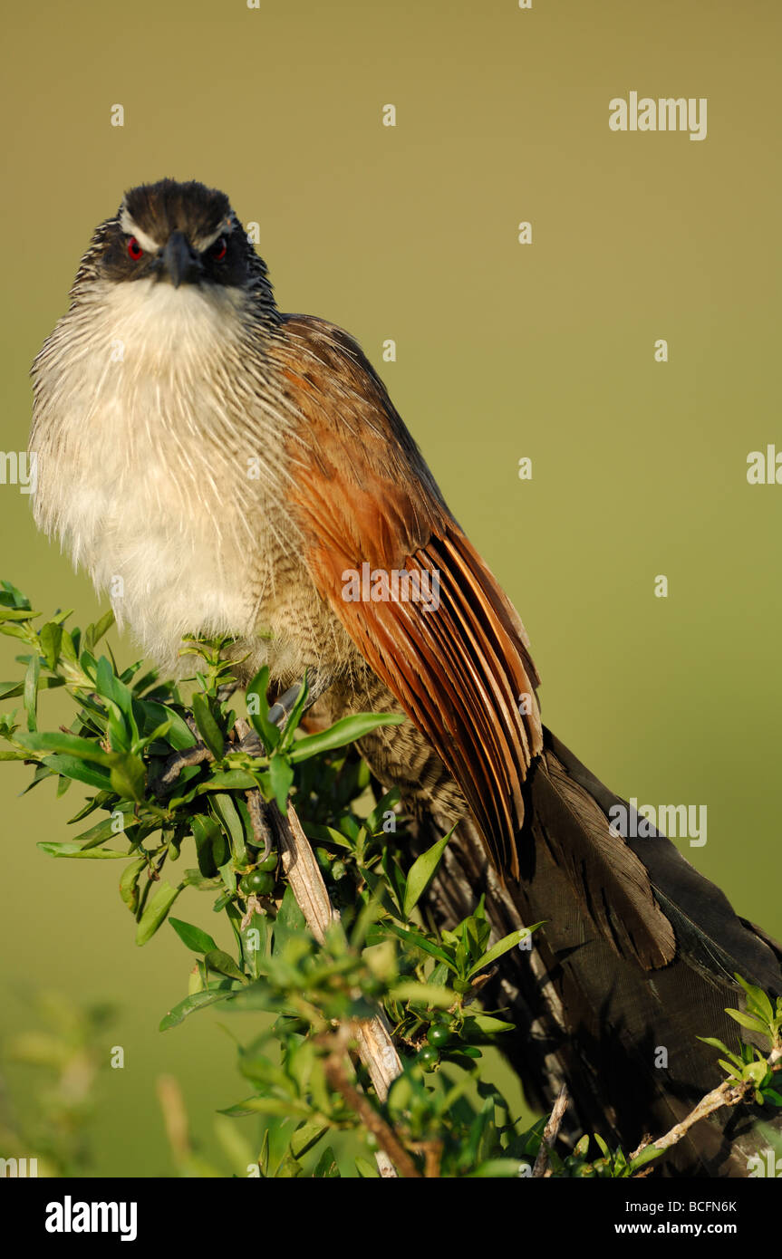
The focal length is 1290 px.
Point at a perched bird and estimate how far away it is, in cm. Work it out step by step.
Position in the image: (378, 625)
Edges: (91, 247), (748, 1146)
Size in pixels = √((748 − 91)² + (1146 − 247)²) = 1113 px
Actual size ≈ 33.8 cm
Distance = focal length × actual size ÷ size in pixels = 1290 × 33.8 ÷ 1113 = 39.2 cm
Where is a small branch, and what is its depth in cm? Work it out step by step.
Position in the image: (320, 924)
Edges: (241, 720), (410, 1174)
Size in pixels = √((410 − 241)² + (1174 − 720)²) = 484 px
Actual size ≈ 11.5 cm
Distance = focal length × actual size ÷ size in pixels = 1290 × 11.5 ÷ 484 = 30.7 cm
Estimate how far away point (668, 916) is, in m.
0.361
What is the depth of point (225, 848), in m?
0.324
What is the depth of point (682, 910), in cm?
36.2
